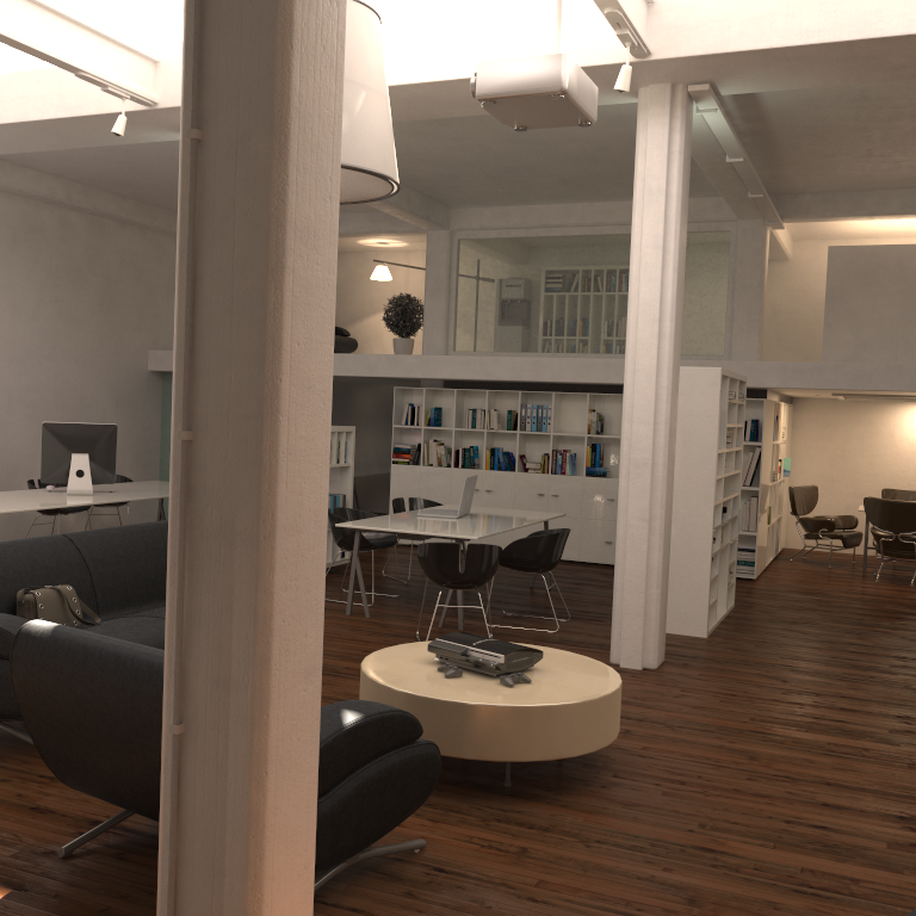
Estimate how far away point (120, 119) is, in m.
9.838
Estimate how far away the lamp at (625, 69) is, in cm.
793.9
